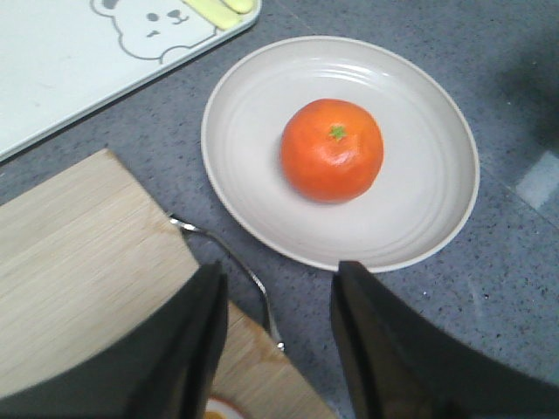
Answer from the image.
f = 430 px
1. Depth of the surface at (521,323) from the viewer?
Around 0.287 meters.
2. More than 0.4 meters between the camera and the surface at (43,265)? True or false?
False.
3. Which is further into the scene, the surface at (318,42) or the surface at (146,210)?
My answer is the surface at (318,42).
4. How far apart are the surface at (318,42) and the surface at (106,353) in real space, point to point?
They're about 0.321 meters apart.
5. The surface at (546,170) is how far from the camera?
Looks like 0.350 meters.
